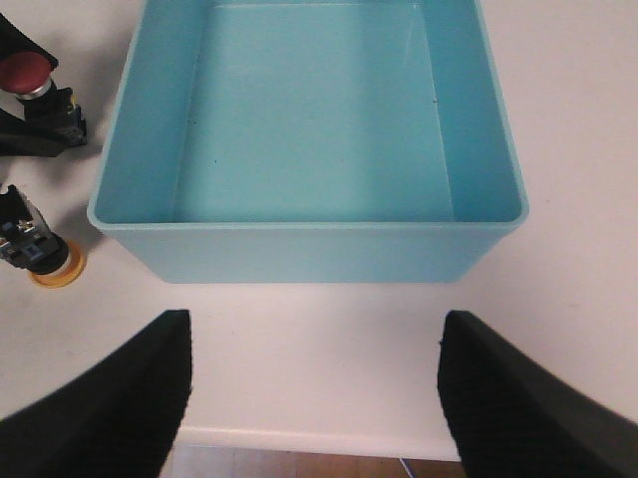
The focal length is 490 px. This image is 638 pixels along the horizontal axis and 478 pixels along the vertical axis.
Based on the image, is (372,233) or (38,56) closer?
(372,233)

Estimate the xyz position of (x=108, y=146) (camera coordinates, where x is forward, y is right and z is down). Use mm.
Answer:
(288, -121, -47)

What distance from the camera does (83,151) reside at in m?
0.421

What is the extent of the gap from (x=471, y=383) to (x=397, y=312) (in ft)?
0.864

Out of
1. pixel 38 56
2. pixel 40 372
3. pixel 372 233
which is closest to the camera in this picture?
pixel 372 233

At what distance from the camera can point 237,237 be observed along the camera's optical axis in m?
0.281

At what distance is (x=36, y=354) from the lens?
34.2 centimetres

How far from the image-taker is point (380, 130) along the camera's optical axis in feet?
1.372

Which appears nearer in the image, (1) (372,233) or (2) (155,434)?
(2) (155,434)

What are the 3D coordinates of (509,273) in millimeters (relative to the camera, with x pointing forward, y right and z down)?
(370, 145, 34)

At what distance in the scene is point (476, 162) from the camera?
336 mm

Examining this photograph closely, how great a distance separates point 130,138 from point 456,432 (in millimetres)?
275

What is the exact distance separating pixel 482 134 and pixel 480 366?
25.8cm

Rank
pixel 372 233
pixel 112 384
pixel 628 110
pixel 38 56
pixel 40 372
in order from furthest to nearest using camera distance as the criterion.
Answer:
pixel 628 110, pixel 38 56, pixel 40 372, pixel 372 233, pixel 112 384

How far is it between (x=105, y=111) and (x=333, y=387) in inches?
12.25

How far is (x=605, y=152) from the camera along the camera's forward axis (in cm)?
41.7

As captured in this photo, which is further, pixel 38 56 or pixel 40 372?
pixel 38 56

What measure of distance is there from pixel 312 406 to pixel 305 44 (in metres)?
0.326

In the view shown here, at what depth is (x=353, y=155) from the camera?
40.8 centimetres

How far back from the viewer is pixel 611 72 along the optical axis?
459mm

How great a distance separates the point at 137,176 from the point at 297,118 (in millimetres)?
157

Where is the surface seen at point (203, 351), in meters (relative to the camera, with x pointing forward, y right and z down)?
(0.345, -0.079, 0.086)

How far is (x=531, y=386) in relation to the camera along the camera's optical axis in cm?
8.2
